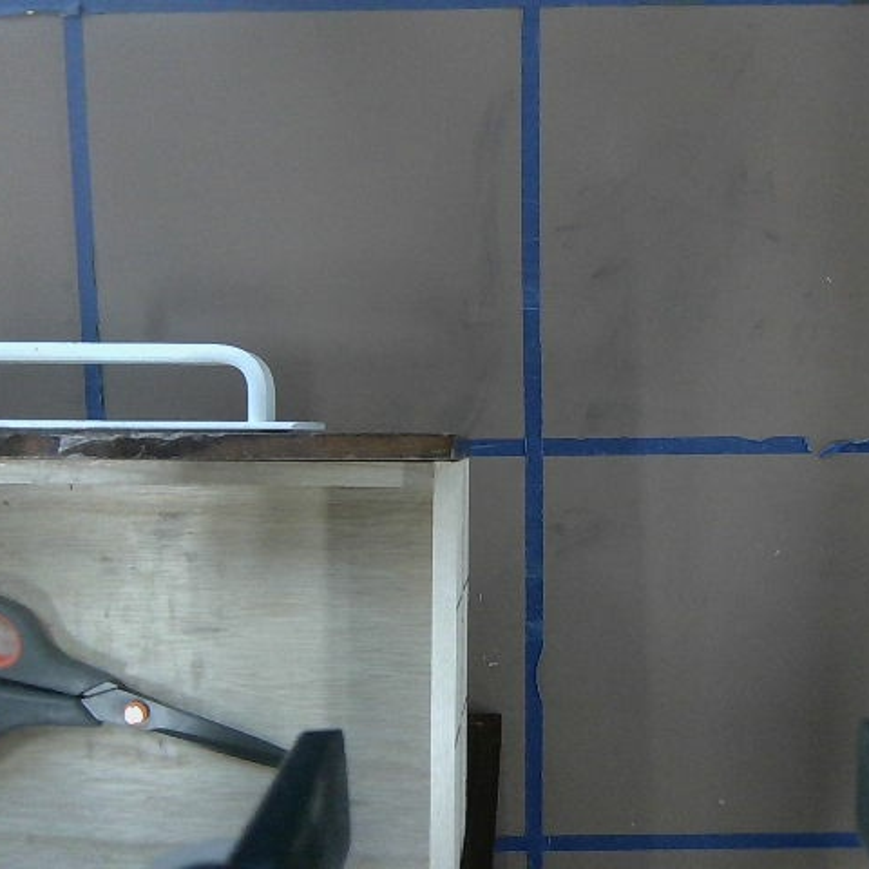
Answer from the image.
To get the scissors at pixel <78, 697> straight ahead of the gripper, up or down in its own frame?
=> down
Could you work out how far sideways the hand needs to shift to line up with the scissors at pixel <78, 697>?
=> left: 20.8 cm
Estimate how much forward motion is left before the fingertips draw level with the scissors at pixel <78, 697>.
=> about 19.3 cm
